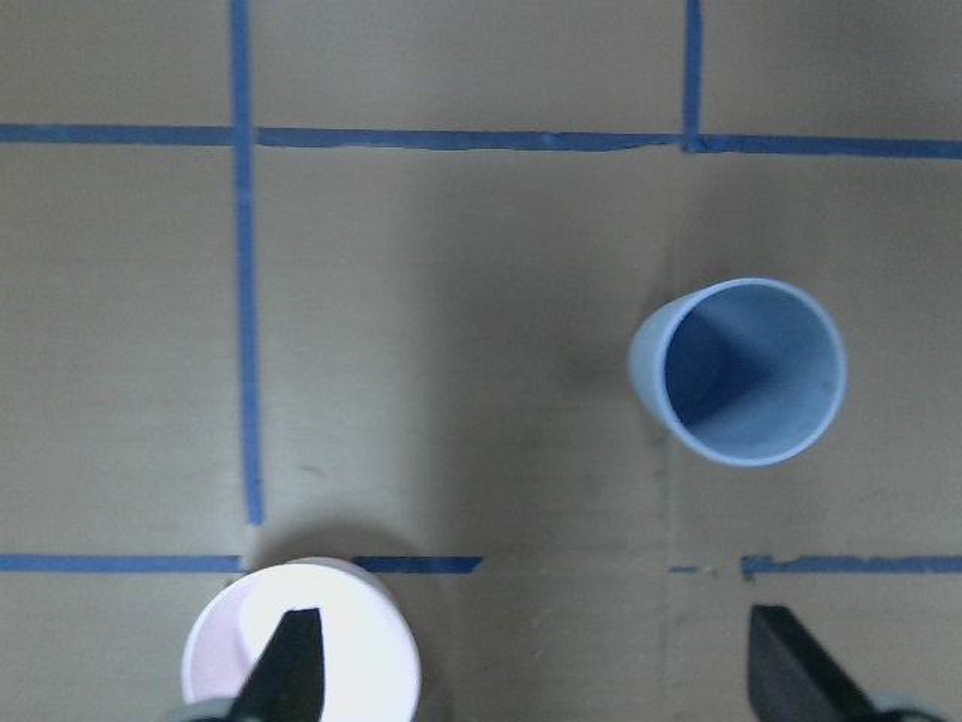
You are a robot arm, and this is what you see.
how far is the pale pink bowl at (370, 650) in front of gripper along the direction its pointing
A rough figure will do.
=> 230 mm.
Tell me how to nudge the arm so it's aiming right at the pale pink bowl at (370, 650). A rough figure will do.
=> Left: 79 mm / down: 134 mm.
